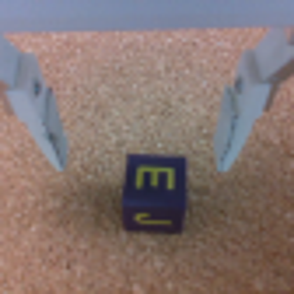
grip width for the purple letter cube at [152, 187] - 3.3cm.
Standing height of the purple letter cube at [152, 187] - 3.6cm.
